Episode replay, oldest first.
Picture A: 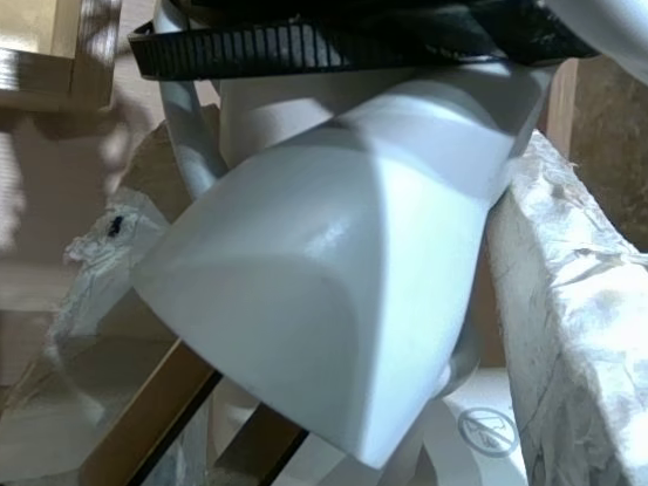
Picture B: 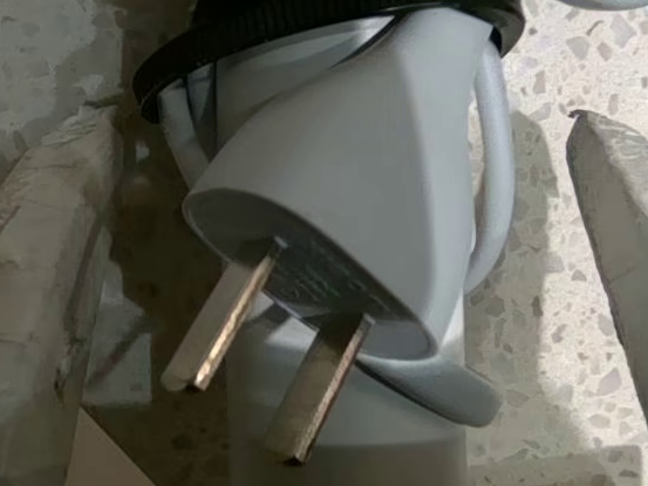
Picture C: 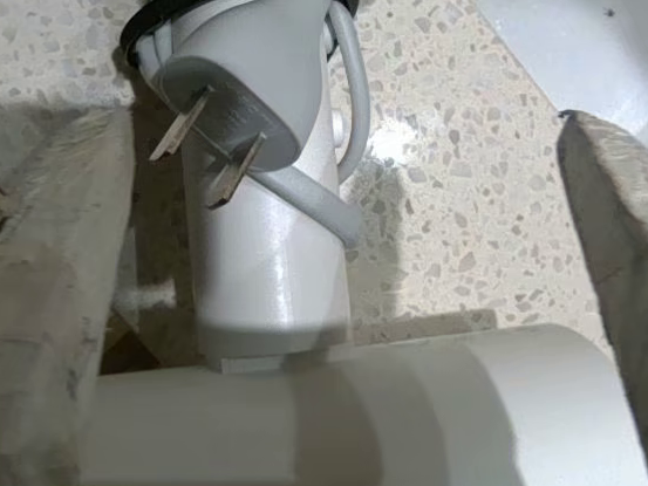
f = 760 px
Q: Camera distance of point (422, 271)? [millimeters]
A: 221 mm
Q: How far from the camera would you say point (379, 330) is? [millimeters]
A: 217 mm
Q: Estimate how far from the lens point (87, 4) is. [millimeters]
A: 191 mm
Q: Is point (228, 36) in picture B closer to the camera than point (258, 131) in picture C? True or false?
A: True
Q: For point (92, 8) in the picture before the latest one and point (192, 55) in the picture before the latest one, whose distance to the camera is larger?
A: Point (92, 8) in the picture before the latest one
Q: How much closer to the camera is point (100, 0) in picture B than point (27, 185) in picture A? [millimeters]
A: 295 mm
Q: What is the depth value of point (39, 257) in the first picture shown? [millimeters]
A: 437 mm
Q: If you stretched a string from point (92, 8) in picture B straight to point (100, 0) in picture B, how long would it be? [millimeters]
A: 2 mm
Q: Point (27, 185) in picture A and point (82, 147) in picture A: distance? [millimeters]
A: 38 mm
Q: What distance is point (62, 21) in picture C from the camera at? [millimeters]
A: 189 mm
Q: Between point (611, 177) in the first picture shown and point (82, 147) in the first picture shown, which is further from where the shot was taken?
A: Point (611, 177) in the first picture shown
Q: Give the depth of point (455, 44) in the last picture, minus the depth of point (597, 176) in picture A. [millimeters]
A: -331 mm
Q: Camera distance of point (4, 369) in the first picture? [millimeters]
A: 436 mm
